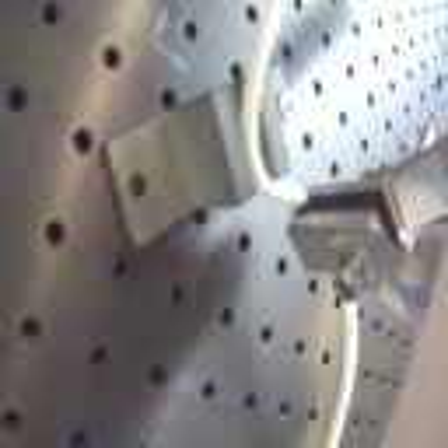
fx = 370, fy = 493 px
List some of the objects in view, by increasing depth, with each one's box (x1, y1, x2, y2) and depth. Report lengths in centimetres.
white cable: [242, 0, 308, 206]; 12.8 cm
metal angle bracket: [105, 66, 290, 248]; 13.1 cm

